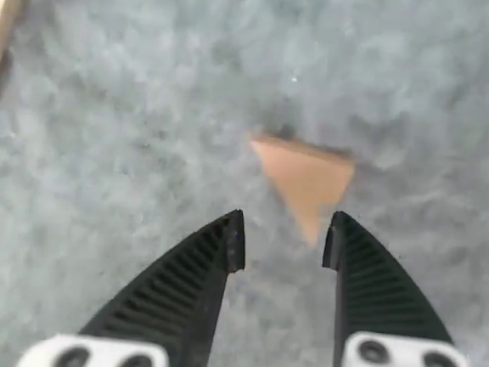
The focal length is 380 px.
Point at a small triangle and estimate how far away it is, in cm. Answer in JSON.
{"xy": [306, 177], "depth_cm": 13.1}
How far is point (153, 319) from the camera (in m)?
0.082
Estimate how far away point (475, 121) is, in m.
0.122
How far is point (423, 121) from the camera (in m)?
0.123
